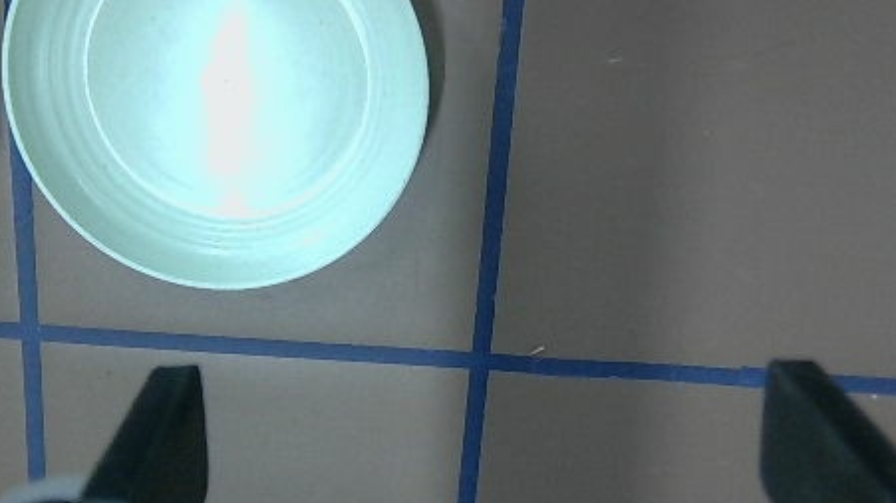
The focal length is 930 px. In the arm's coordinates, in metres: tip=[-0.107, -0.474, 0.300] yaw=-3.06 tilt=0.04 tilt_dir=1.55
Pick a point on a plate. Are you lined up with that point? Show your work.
Plate: pixel (215, 80)
Going straight down, the gripper lands at: (455, 83)
Error right in the picture ≈ -0.116 m
Error up in the picture ≈ 0.004 m
Picture right, in the arm's axes = (cos(yaw), sin(yaw)) = (cos(-3.06), sin(-3.06)) = (-0.997, -0.082)
Picture up, in the arm's axes = (-sin(yaw), cos(yaw)) = (0.082, -0.997)
Move = error right × picture right + error up × picture up = -0.116 × (-0.997, -0.082) + 0.004 × (0.082, -0.997) = (0.116, 0.006) m
Target = tip + move = (-0.107, -0.474) + (0.116, 0.006) = (0.009, -0.468) m
Distance to move = √(0.116² + 0.006²) = 0.116 m
Lined up (within 0.02 m)? 0.116 ≥ 0.02, so no
